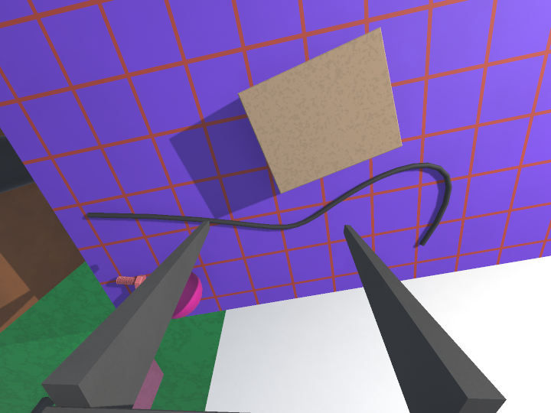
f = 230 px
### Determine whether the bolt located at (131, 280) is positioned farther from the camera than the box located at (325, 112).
Yes.

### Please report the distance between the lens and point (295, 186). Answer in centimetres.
21.5

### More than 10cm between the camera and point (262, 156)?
Yes.

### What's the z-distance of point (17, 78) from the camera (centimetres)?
21.2

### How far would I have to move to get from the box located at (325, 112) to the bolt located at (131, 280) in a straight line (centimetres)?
30.0

